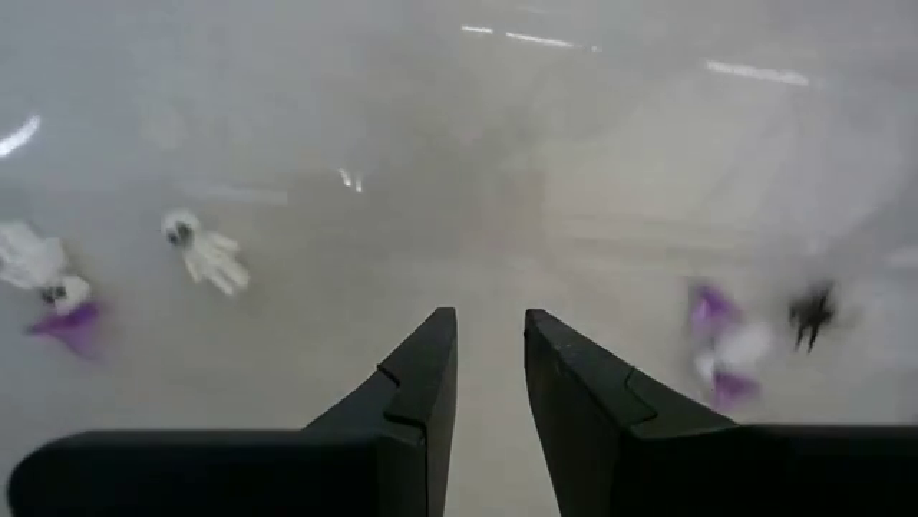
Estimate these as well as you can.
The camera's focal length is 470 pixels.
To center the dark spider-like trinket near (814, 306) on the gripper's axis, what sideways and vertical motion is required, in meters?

Move the gripper 0.152 m right and 0.039 m down.

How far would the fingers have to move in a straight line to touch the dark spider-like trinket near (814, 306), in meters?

Looks like 0.183 m.

